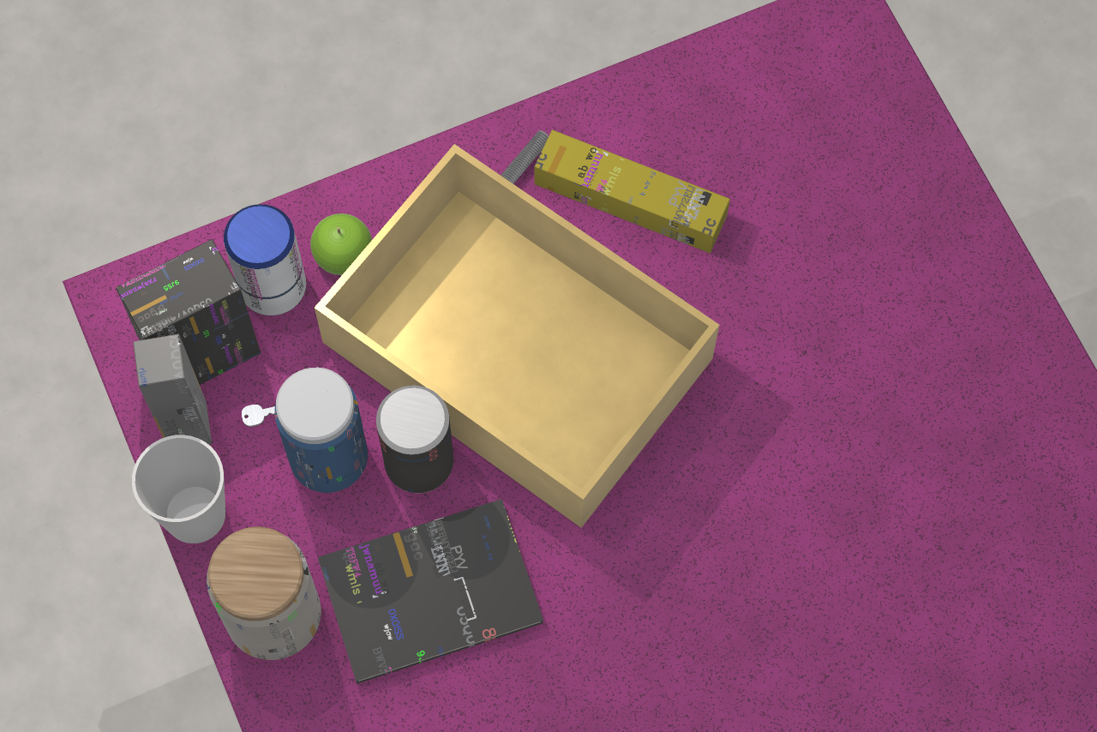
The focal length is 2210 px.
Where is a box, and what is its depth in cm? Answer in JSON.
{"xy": [631, 191], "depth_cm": 216.2}
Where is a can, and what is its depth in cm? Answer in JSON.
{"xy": [415, 439], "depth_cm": 198.2}
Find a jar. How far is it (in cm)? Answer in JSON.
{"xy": [264, 593], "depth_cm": 190.5}
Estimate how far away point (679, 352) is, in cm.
214.2
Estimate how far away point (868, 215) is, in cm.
219.9
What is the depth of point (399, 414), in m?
1.99
